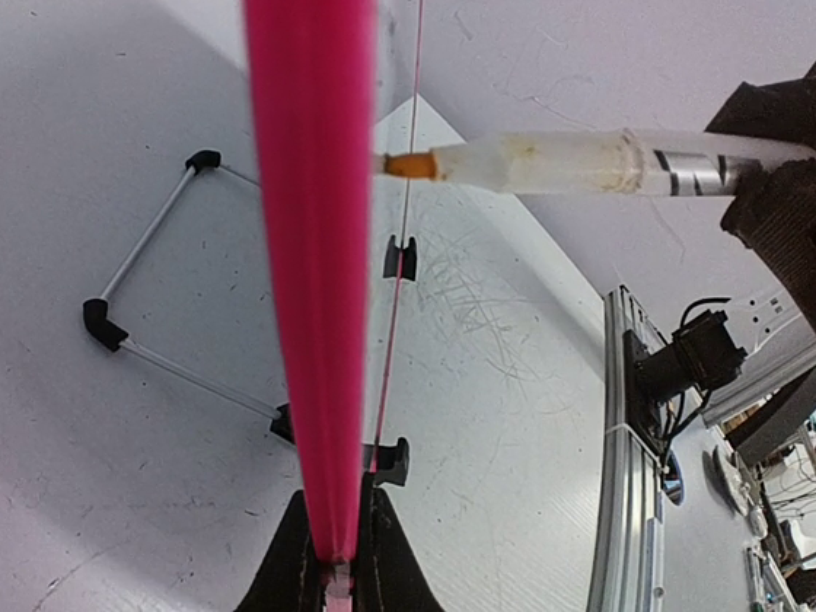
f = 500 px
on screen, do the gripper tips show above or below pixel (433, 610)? In the photo, the gripper tips are above pixel (433, 610).
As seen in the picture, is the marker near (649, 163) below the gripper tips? No.
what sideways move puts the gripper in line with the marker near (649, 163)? I'd say 4.3 cm to the right.
